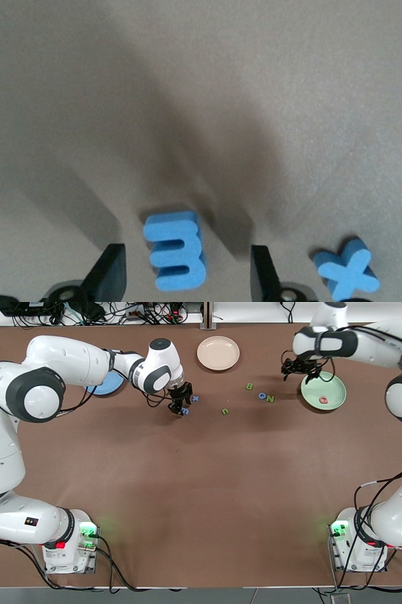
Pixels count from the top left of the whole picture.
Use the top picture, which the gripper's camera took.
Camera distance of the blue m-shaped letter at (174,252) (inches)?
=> 6.3 inches
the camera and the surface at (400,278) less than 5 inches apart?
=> no
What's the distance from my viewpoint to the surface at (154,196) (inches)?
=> 6.2 inches
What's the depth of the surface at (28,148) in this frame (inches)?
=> 6.0 inches
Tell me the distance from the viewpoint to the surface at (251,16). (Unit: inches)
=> 5.1 inches
